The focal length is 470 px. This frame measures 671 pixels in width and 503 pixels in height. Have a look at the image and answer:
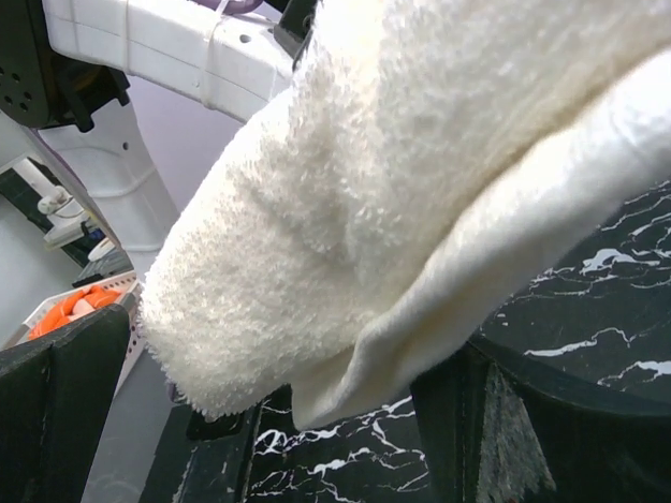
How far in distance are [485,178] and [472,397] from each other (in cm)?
5.2

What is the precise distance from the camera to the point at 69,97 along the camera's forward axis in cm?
31.6

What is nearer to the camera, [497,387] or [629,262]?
[497,387]

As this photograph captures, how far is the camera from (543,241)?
0.215 feet

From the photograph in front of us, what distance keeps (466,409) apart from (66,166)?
1.348 feet

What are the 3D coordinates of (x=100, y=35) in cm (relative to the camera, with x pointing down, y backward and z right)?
(-13.3, -27.4, -14.4)

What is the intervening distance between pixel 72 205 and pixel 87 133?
1166 millimetres

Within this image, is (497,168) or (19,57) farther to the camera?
(19,57)

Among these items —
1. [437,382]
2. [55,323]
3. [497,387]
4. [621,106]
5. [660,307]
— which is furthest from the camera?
[55,323]

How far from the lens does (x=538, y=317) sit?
428 mm

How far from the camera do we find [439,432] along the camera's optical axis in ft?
0.385

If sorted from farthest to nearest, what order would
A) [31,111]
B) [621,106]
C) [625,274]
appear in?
[625,274] > [31,111] > [621,106]

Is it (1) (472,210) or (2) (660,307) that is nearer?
(1) (472,210)

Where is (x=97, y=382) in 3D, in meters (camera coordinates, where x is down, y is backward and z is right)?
(0.035, -0.116, -0.063)

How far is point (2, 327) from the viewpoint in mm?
2173

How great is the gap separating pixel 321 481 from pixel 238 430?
124 mm

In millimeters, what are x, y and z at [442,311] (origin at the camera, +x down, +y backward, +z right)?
(10, -82, 18)

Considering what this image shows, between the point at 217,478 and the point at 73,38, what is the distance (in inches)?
15.44

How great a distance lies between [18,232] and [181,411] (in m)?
2.504

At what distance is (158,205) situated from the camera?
1.331 ft

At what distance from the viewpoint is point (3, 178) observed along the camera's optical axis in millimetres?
2335

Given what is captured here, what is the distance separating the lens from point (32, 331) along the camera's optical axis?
0.734 metres

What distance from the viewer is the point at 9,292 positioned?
227.0 centimetres
